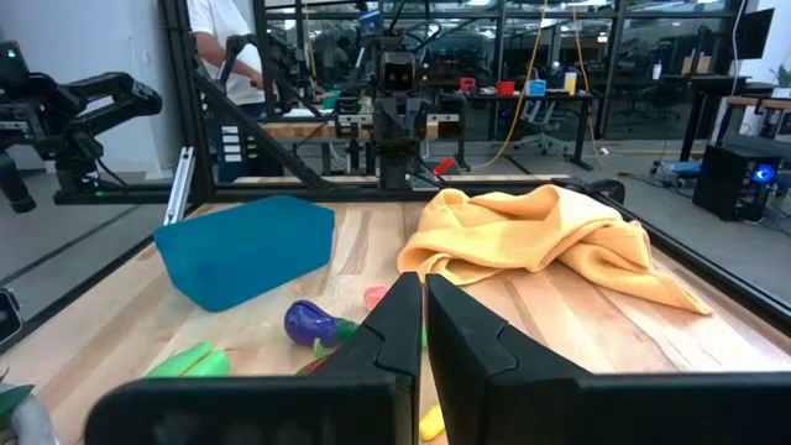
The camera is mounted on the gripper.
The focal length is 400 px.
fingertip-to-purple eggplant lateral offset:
left 8.6 cm
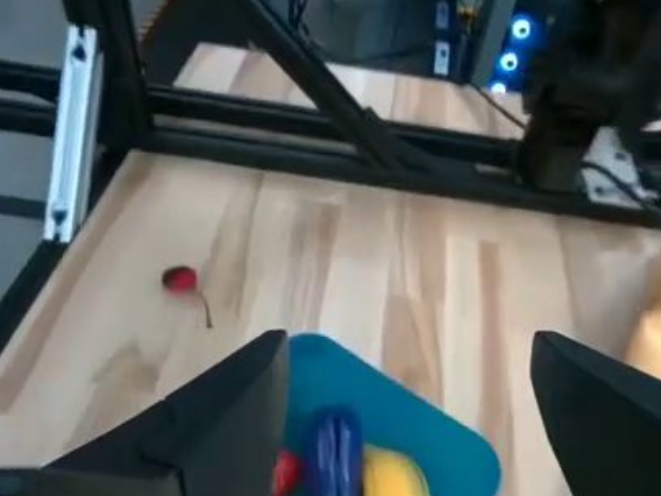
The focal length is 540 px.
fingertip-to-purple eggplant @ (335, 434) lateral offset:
left 3.1 cm
